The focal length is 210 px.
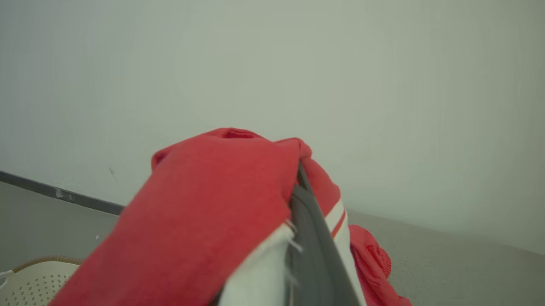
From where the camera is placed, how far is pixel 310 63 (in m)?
0.525

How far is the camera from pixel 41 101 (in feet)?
1.950

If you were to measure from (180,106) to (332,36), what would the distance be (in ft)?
1.430

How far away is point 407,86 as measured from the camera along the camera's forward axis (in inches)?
20.89

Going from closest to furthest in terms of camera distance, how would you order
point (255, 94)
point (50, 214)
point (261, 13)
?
1. point (261, 13)
2. point (255, 94)
3. point (50, 214)

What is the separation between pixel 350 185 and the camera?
0.659m

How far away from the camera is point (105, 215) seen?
0.720 m

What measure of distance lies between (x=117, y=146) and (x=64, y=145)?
18.4 cm

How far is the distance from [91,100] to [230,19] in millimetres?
466

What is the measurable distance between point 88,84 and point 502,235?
143.1cm

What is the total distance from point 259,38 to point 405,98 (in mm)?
402

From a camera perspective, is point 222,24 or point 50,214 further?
point 50,214

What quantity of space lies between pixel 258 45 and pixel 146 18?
0.927 ft

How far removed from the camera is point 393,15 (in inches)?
18.12

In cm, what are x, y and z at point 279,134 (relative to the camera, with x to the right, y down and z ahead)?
(2.2, -5.1, 60.4)

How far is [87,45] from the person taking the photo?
0.533 m

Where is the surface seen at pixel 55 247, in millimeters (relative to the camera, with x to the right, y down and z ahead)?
(-620, 275, 568)

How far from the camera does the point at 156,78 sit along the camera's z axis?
56.0 centimetres

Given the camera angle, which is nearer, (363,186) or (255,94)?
(255,94)

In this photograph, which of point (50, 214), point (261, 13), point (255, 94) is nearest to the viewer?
point (261, 13)

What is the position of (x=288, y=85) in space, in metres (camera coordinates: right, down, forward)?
(0.041, -0.175, 0.551)

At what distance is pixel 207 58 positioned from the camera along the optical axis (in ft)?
1.757
